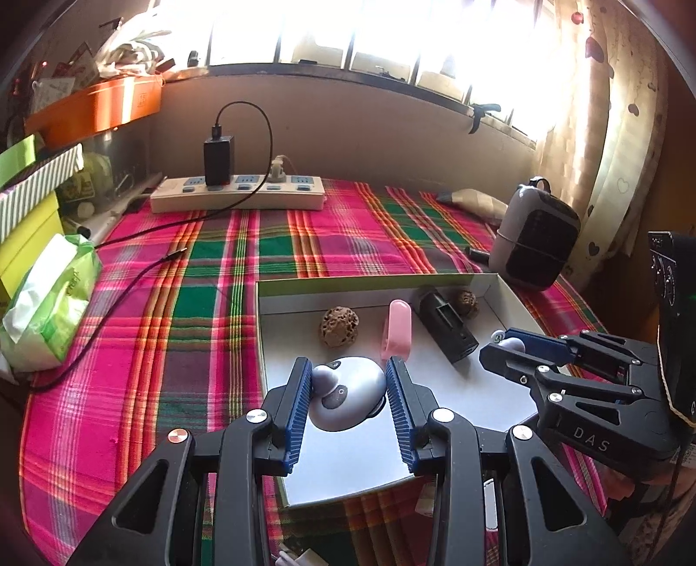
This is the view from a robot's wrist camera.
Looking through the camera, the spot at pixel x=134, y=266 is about eight inches away.
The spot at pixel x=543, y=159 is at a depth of seventeen inches.
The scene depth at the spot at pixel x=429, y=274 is nine inches.
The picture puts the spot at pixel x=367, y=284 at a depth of eight inches.
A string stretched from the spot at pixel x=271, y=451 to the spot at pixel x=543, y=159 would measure twenty-seven inches.
